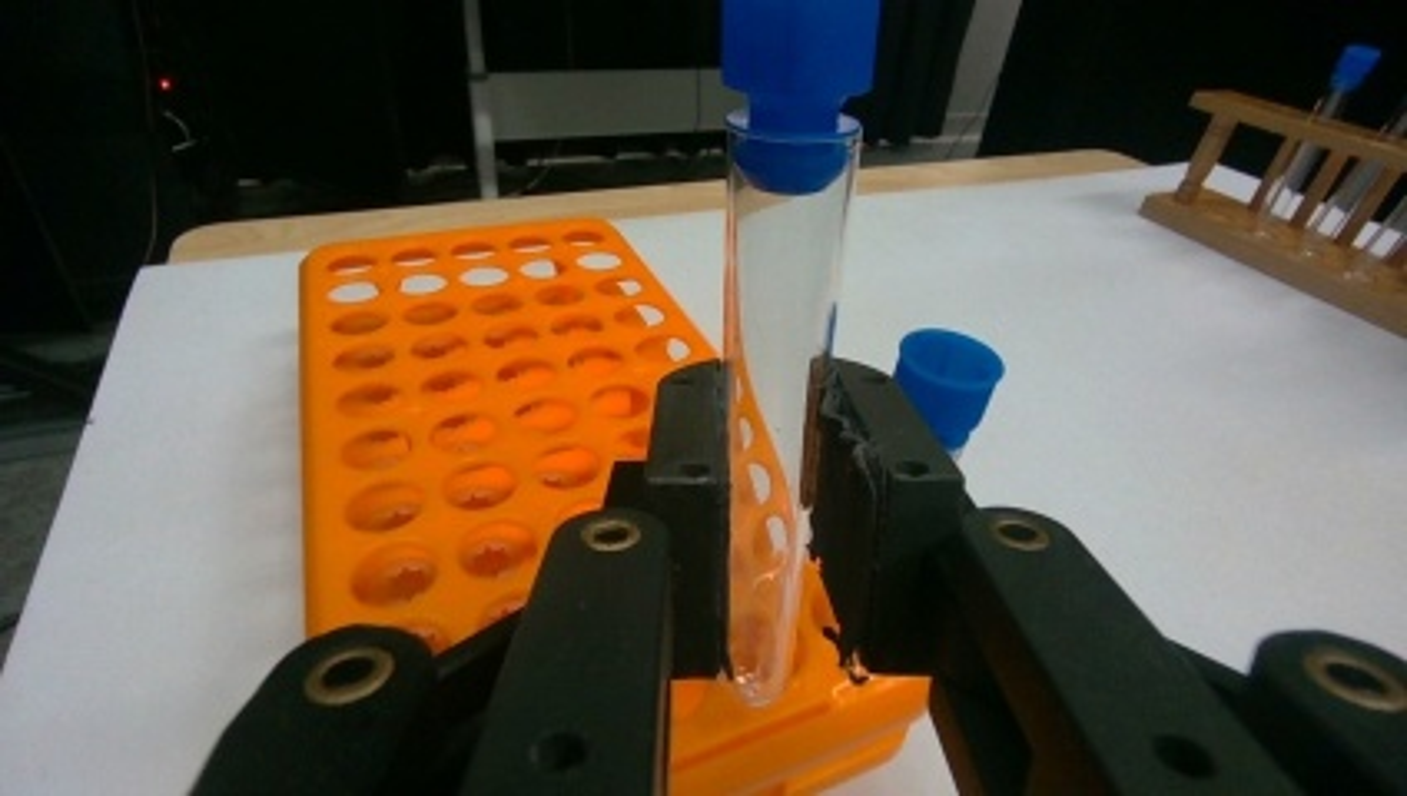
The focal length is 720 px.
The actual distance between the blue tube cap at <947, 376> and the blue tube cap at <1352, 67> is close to 47.1 centimeters.
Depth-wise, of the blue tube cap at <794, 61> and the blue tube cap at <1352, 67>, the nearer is the blue tube cap at <794, 61>.
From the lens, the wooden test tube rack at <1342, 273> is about 42.7 centimeters away.
